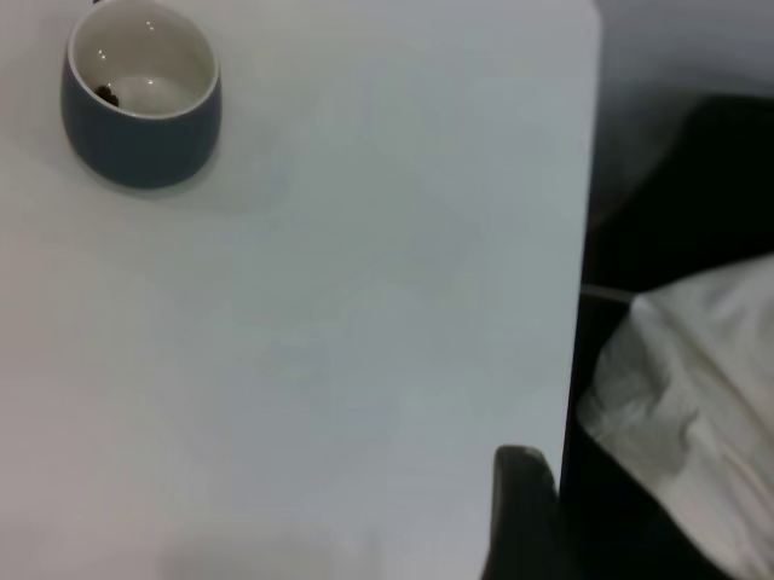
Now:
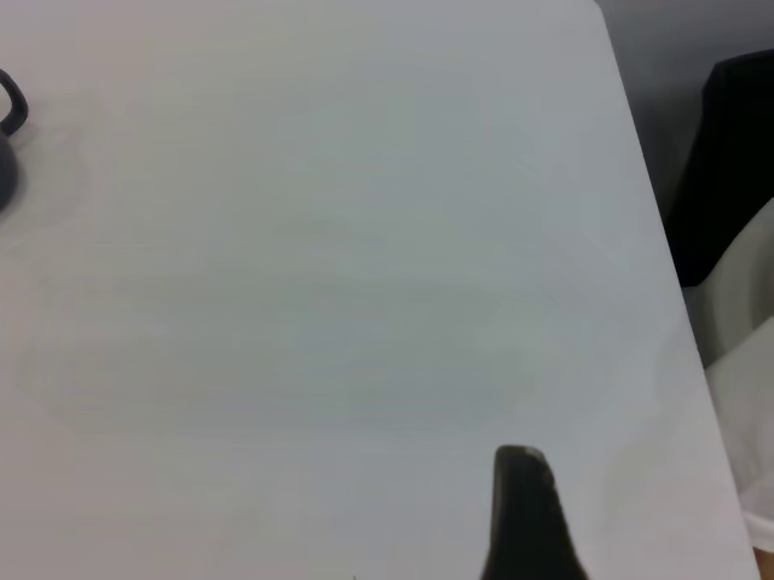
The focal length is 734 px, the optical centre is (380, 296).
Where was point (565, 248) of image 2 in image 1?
[469, 302]
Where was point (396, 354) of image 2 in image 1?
[254, 376]
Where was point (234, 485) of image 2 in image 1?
[25, 485]
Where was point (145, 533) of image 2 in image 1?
out of view
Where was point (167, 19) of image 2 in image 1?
out of view
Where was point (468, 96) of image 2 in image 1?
[430, 86]
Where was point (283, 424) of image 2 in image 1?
[103, 427]
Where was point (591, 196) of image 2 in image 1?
[516, 250]
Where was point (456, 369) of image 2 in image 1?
[313, 409]
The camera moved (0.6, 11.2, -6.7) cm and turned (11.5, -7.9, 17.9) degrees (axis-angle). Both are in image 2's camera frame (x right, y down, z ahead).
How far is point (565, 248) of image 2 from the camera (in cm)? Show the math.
In image 1: (469, 302)
Lens distortion: small
Without the rotation = (469, 302) rotated by (-11.5, 7.9, -17.9) degrees = (596, 406)
Parallax in y = 406 - 248 = 158 px
Pixels from centre = 406 - 296 = 110 px
Depth = (focal length * move down - pixels from centre * move ahead) / parallax = (734 * 11.2 - 110 * (-6.7)) / 158 = (8220.8 - (-737)) / 158 = 8957.8 / 158 = 56.7 cm
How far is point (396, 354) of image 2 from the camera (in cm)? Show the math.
In image 1: (254, 376)
Lens distortion: small
Without the rotation = (254, 376) rotated by (-11.5, 7.9, -17.9) degrees = (407, 547)
Parallax in y = 547 - 354 = 193 px
Pixels from centre = 547 - 296 = 251 px
Depth = (focal length * move down - pixels from centre * move ahead) / parallax = (734 * 11.2 - 251 * (-6.7)) / 193 = (8220.8 - (-1681.7)) / 193 = 9902.5 / 193 = 51.3 cm
